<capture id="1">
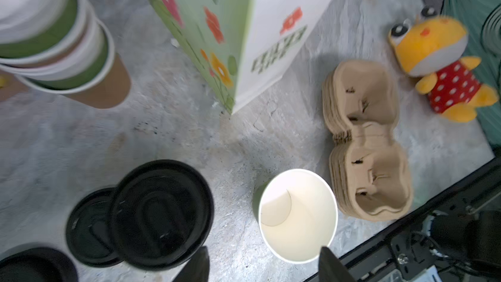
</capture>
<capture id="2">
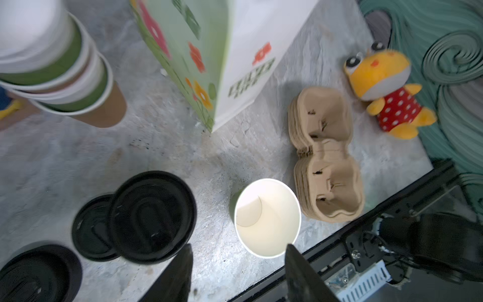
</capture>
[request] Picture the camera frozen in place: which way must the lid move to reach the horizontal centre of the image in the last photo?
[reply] right
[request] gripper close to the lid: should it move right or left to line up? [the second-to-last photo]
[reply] left
